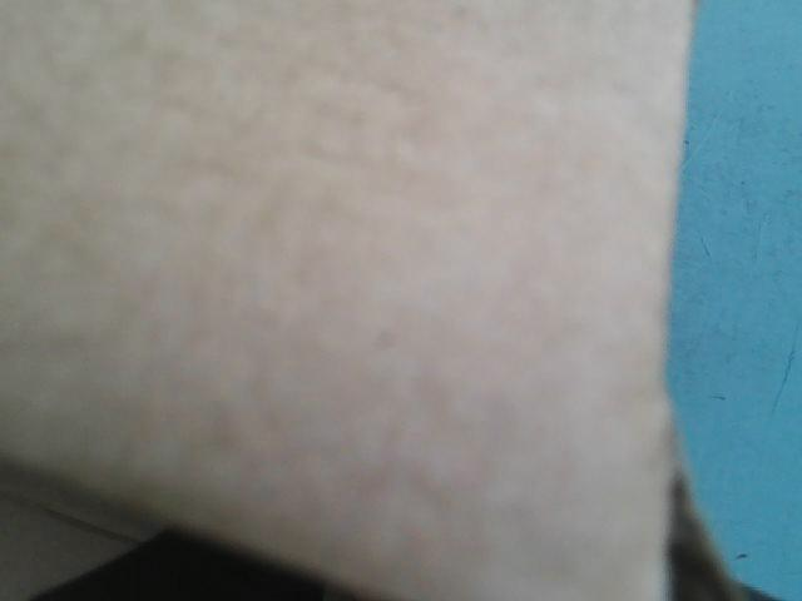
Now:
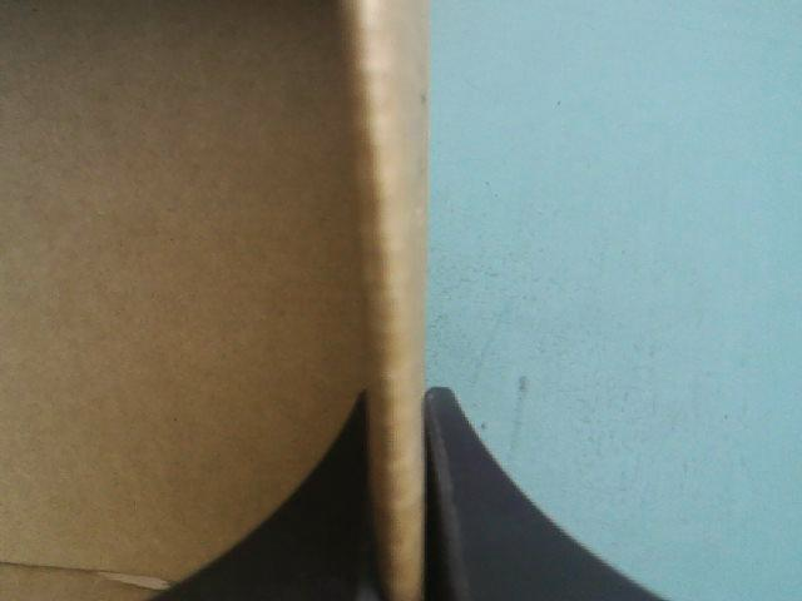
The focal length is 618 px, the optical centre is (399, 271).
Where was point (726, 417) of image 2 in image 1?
out of view
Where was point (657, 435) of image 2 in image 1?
out of view
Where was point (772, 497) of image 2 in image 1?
out of view
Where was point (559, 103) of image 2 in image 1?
out of view
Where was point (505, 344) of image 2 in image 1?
out of view
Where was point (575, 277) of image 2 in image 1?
out of view
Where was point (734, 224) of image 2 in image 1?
out of view
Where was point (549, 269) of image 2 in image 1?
out of view
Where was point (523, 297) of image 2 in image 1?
out of view
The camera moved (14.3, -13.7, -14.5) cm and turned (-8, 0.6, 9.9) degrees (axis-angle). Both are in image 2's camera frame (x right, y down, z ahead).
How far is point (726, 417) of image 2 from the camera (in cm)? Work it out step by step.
Match in image 1: out of view, so can't triangulate
Depth ≈ 40.2 cm
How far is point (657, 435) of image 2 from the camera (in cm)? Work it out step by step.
Match in image 1: out of view, so can't triangulate
Depth ≈ 39.9 cm
